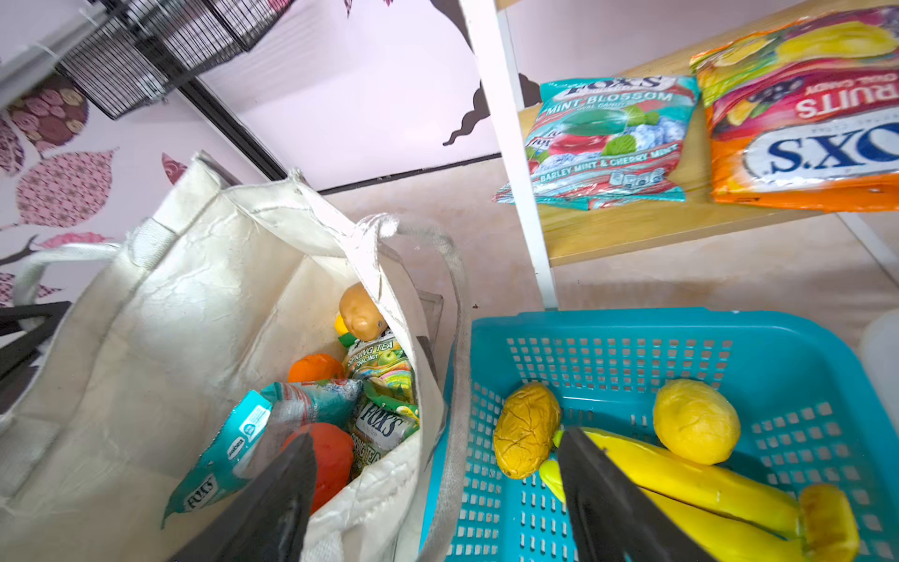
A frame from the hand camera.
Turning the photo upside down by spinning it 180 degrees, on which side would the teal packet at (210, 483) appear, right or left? Right.
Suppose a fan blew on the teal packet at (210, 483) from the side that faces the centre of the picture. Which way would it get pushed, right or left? Left.
